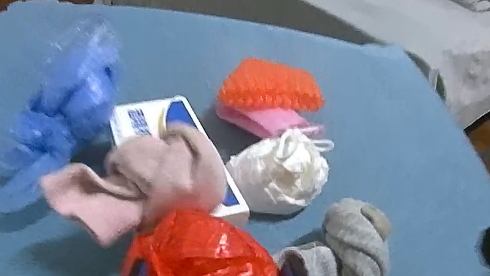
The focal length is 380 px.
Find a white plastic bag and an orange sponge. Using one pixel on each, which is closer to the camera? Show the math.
White plastic bag: pixel (281, 169), depth: about 19.6 cm
Orange sponge: pixel (269, 86), depth: about 23.8 cm
Comparison: 19.6 < 23.8
Closer to the camera: white plastic bag
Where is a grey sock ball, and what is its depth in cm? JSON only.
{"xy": [355, 254], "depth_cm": 15.4}
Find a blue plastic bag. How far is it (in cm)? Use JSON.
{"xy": [68, 120], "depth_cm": 19.8}
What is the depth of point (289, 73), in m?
0.306
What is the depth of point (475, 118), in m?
1.170
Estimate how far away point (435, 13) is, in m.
0.989
